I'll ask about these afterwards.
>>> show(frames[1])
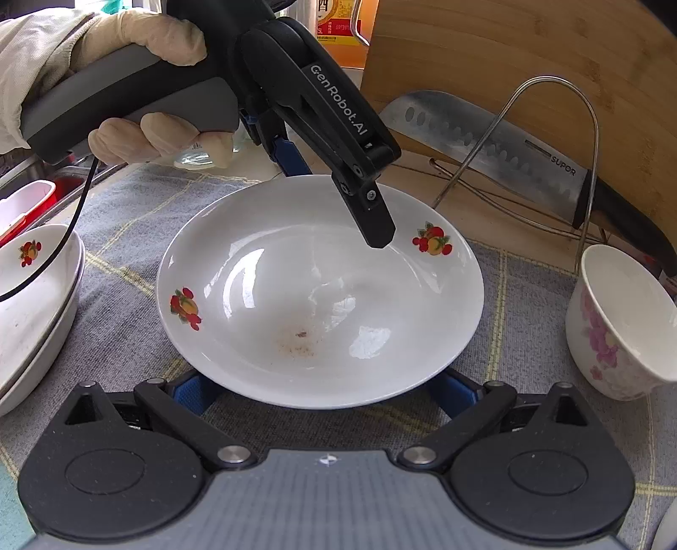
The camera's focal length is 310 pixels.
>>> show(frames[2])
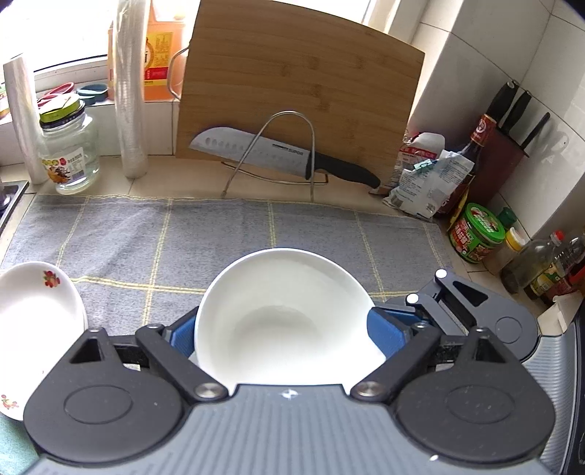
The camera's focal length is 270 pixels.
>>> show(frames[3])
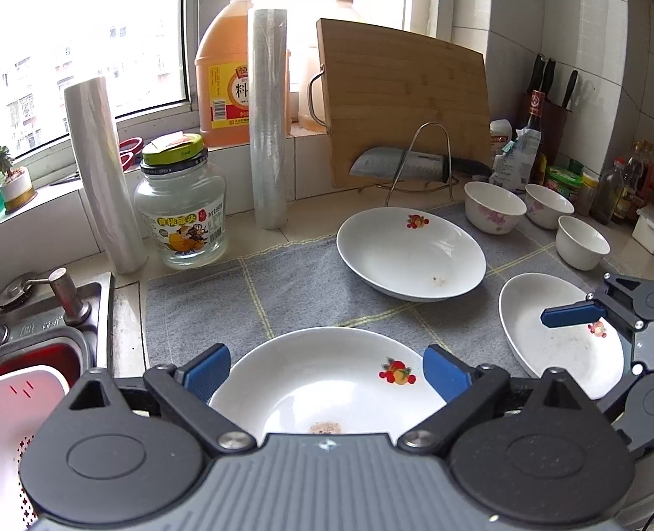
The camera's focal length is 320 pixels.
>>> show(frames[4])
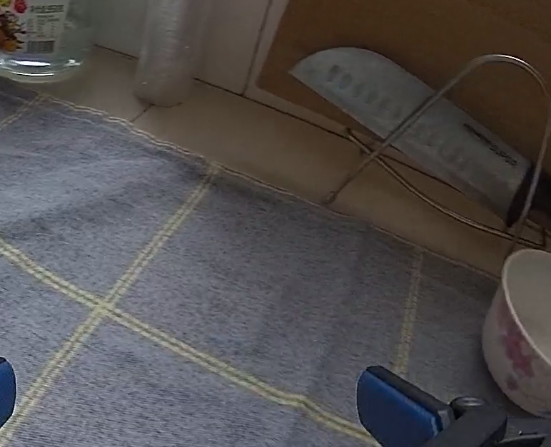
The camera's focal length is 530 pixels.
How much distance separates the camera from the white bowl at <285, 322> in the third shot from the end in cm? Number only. 16.7
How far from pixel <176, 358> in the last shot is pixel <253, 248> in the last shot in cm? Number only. 9.4
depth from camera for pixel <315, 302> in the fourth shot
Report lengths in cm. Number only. 29.6
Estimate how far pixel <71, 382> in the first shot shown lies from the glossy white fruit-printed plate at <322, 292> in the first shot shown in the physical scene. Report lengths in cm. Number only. 16.4
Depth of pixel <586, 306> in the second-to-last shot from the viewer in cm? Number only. 17.7
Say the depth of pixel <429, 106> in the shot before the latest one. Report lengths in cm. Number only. 44.4
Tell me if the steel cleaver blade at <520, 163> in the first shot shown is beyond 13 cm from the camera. yep
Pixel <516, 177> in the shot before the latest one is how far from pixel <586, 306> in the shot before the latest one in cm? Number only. 49.7
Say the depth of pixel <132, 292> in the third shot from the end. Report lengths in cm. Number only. 27.7
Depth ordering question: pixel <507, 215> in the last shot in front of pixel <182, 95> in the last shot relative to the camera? yep
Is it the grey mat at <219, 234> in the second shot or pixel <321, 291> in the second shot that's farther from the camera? grey mat at <219, 234> in the second shot
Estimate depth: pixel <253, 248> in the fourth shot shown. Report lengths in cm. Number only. 31.3
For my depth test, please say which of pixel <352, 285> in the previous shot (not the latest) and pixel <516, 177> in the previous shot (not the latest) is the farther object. pixel <516, 177> in the previous shot (not the latest)
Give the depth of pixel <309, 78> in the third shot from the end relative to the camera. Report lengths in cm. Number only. 33.1
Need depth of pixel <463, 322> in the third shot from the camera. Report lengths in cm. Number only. 30.9
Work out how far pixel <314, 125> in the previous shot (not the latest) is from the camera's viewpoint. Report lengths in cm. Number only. 46.9
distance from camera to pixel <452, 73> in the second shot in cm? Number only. 37.1
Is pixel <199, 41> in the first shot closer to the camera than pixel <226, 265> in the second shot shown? yep
